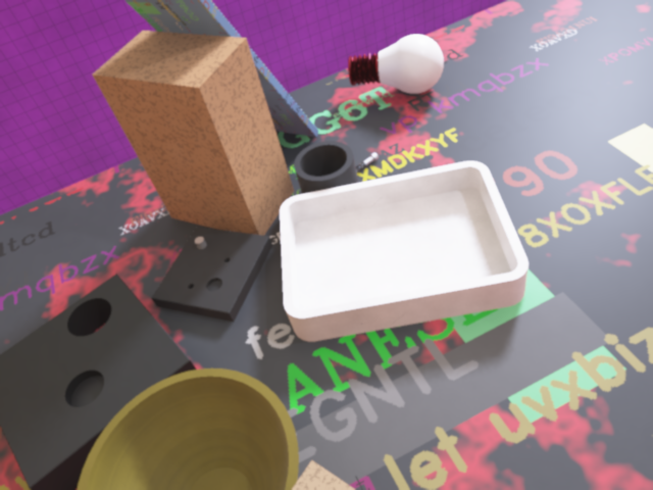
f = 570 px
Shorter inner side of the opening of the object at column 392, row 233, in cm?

9.4

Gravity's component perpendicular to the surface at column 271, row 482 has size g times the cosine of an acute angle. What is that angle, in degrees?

52

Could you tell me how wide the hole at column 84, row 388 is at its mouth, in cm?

2.3

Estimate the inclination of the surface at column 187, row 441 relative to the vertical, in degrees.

39

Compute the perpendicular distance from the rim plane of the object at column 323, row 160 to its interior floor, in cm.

2.9

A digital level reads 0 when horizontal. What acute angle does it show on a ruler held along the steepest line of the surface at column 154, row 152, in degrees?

90

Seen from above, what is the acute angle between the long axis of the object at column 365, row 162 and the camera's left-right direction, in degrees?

39

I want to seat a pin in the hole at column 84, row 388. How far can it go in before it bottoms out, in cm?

0.7

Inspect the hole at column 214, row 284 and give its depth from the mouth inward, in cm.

0.3

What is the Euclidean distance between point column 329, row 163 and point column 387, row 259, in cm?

10.3

